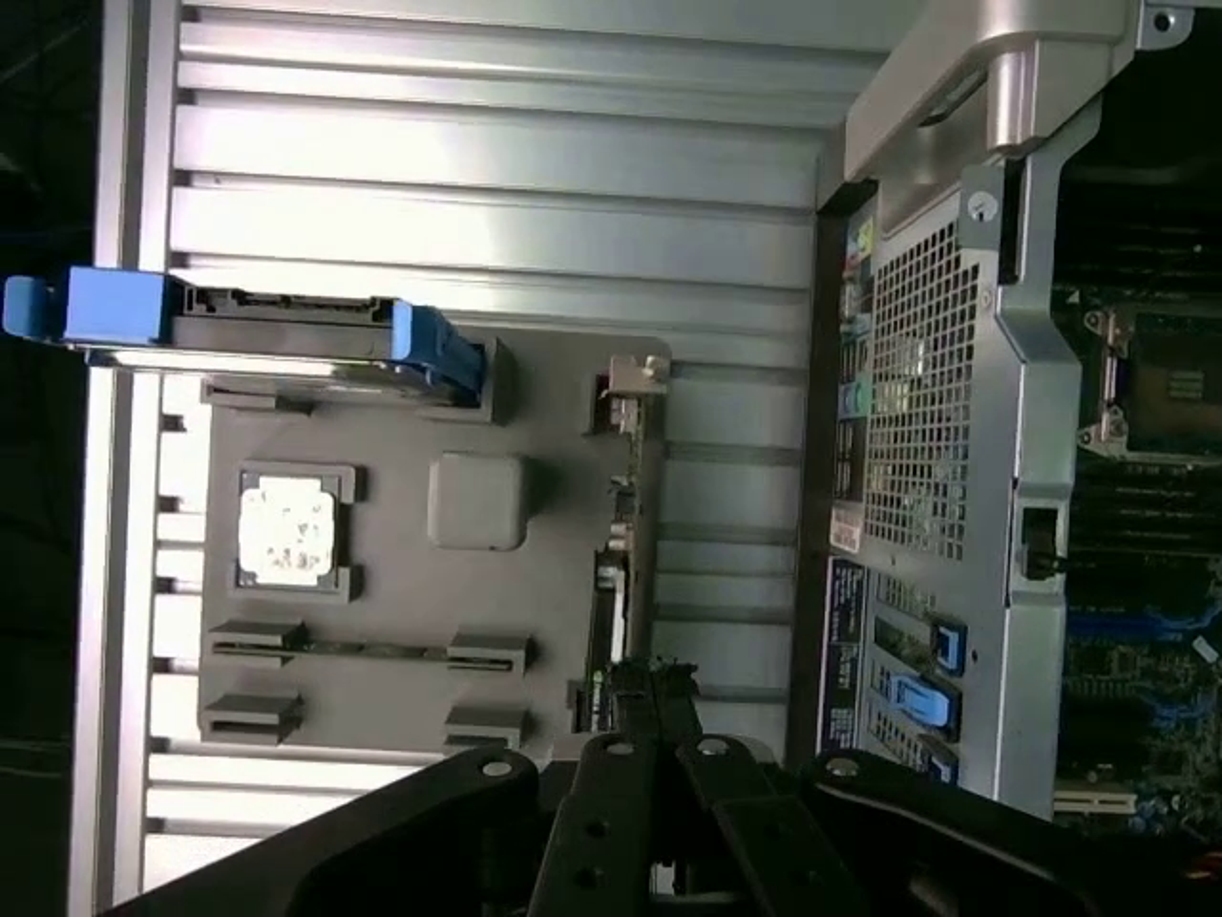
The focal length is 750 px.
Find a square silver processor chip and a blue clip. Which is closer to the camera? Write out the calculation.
Square silver processor chip: pixel (287, 514), depth ≈ 34.6 cm
Blue clip: pixel (426, 342), depth ≈ 21.3 cm
Comparison: 21.3 < 34.6
Answer: blue clip
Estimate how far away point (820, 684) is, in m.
0.356
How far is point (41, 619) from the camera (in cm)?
122.4
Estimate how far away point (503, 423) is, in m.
0.356
